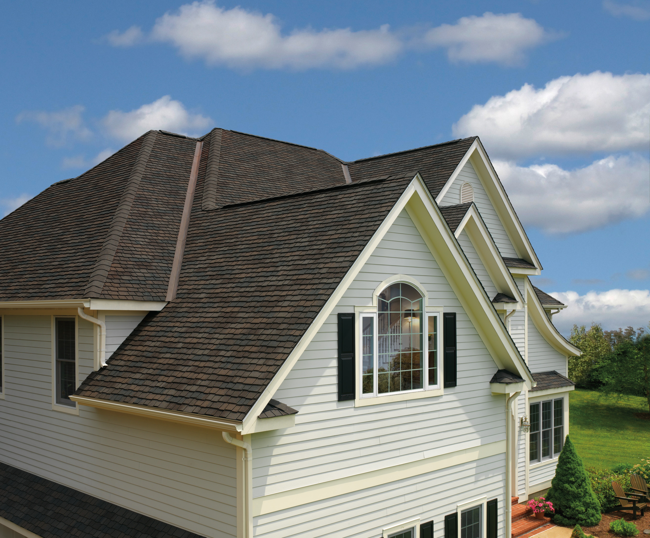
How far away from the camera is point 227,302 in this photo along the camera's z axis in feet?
32.4

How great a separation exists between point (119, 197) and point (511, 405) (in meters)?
10.4

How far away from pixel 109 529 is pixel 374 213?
22.4 ft

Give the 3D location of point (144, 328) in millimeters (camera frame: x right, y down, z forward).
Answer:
(-3427, 1137, 10836)

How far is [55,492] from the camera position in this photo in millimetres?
11180

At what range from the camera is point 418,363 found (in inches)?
417

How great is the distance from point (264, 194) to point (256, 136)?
187 inches

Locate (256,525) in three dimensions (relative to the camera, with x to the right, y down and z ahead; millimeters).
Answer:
(-947, 3535, 7855)

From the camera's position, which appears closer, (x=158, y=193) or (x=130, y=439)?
(x=130, y=439)

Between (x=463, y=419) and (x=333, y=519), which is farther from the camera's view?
(x=463, y=419)

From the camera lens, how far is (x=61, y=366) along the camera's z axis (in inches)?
467

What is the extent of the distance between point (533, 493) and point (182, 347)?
13.2m

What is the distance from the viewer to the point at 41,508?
11.0 metres

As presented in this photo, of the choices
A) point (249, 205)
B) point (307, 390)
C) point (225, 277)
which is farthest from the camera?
point (249, 205)

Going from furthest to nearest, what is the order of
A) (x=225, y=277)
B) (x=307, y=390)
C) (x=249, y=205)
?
(x=249, y=205)
(x=225, y=277)
(x=307, y=390)

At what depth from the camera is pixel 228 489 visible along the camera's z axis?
26.2 ft

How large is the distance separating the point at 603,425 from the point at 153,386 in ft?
97.8

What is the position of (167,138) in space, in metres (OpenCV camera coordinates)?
(-4.90, -4.06, 17.72)

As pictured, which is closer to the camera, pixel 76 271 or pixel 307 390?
pixel 307 390

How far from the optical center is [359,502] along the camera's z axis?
9.40m

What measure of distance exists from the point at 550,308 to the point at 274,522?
1479 cm

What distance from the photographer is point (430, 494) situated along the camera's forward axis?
35.2 ft

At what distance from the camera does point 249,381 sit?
25.5ft
